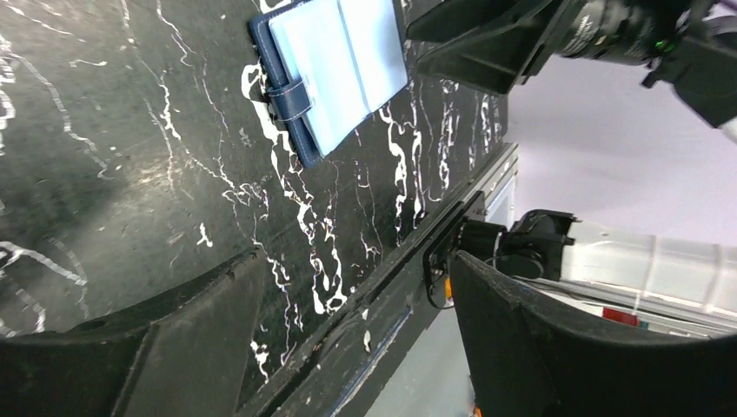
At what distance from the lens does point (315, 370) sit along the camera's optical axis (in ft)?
1.090

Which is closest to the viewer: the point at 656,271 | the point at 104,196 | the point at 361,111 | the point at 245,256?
the point at 245,256

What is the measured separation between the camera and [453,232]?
1.713 ft

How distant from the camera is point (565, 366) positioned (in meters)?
0.066

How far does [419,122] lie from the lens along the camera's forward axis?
0.410 meters

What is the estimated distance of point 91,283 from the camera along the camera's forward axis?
176mm

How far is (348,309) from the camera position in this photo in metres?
0.357

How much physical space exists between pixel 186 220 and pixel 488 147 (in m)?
0.518

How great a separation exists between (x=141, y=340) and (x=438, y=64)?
29.6 centimetres

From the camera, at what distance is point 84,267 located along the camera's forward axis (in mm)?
172

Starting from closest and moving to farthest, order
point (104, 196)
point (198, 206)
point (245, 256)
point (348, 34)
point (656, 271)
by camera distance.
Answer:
point (245, 256) → point (104, 196) → point (198, 206) → point (348, 34) → point (656, 271)

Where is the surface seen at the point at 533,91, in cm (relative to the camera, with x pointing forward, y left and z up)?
(65.6, -30.1, 21.2)

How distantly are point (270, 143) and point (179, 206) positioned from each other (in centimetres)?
7.3

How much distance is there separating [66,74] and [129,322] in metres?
0.137

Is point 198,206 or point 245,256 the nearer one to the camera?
point 245,256

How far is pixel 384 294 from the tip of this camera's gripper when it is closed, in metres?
0.273

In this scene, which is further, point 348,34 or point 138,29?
point 348,34

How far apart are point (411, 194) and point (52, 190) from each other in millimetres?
323

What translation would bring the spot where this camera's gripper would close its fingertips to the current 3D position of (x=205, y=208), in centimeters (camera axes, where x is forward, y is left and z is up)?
(6.8, 8.8, 2.0)

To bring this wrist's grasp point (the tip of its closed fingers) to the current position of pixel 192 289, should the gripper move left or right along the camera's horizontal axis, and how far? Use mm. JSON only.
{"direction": "left", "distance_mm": 43}

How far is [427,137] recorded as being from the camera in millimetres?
432

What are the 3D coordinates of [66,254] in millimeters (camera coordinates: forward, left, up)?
(166, 132, -19)

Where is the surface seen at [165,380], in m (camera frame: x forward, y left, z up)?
(0.074, 0.039, -0.034)

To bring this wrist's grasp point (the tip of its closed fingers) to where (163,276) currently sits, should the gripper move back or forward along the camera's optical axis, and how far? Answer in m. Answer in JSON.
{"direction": "forward", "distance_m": 0.055}

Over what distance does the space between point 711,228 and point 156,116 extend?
2.616ft

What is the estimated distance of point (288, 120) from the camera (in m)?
0.242

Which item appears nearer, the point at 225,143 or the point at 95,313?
the point at 95,313
